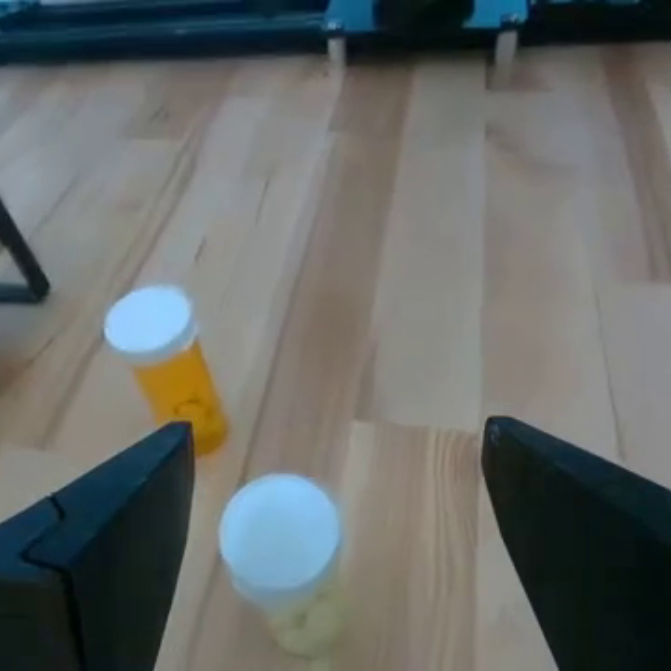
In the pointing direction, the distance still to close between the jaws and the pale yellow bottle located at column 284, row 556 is 6 mm.
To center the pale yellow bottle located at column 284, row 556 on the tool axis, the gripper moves 10 mm to the left and 30 mm down.
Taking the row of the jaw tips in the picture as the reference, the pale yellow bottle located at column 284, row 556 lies below it.
